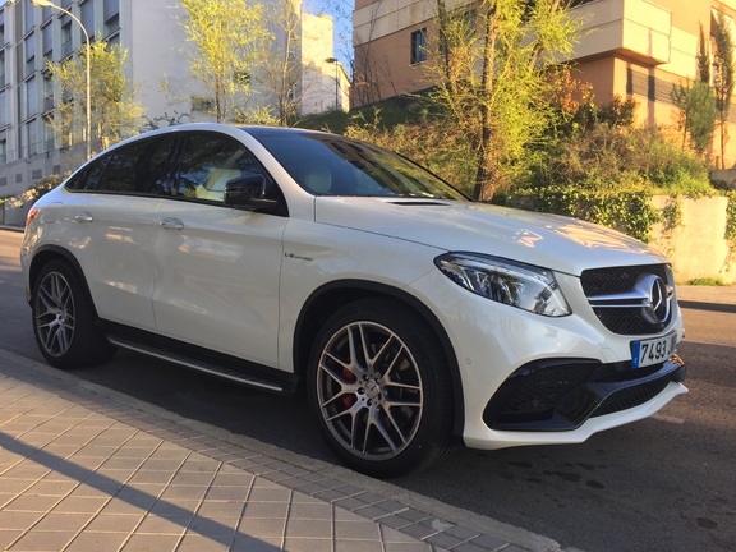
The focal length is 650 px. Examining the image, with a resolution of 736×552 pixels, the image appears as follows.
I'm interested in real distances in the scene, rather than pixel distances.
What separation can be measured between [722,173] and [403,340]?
18632mm

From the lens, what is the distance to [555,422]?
2988 mm

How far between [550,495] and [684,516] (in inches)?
25.0

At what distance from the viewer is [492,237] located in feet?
10.3

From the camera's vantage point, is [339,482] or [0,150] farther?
[0,150]

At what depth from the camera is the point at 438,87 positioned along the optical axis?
1546 centimetres

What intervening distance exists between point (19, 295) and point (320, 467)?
7908 mm

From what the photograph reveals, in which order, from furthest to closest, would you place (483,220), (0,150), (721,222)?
(0,150)
(721,222)
(483,220)

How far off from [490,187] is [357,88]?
15.0m

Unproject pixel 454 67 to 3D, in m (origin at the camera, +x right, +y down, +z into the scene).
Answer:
(1.98, -4.80, 14.85)

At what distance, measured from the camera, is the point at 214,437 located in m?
3.73

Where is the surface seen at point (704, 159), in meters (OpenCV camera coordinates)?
(10.49, -3.64, 20.06)

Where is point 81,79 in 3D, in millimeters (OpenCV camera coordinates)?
(-15134, -10349, 34370)

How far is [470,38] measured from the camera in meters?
15.1

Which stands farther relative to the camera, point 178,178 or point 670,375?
point 178,178

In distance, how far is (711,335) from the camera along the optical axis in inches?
337

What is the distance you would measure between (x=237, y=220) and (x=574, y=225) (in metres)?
2.02

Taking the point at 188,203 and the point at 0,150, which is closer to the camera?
the point at 188,203

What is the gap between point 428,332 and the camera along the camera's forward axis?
10.2ft

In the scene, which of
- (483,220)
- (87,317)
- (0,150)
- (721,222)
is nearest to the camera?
(483,220)

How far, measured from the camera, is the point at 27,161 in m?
52.5

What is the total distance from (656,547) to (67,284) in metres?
4.49

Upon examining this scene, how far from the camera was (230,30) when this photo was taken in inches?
878
